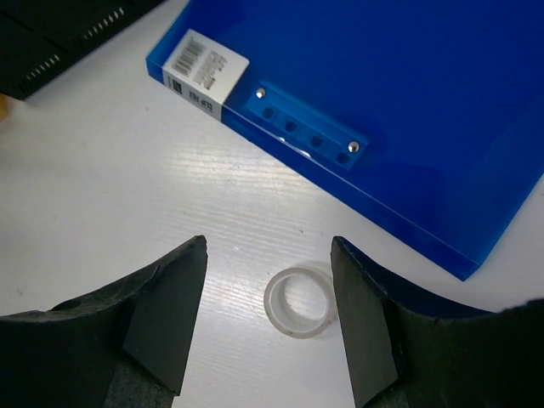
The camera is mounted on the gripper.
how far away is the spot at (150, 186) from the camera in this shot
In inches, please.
11.8 in
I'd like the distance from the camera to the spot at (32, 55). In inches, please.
12.2 in
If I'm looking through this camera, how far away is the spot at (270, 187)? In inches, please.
10.5 in
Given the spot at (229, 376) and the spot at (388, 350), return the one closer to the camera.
the spot at (388, 350)
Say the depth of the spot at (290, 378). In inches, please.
9.7 in
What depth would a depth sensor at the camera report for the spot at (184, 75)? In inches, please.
11.2 in
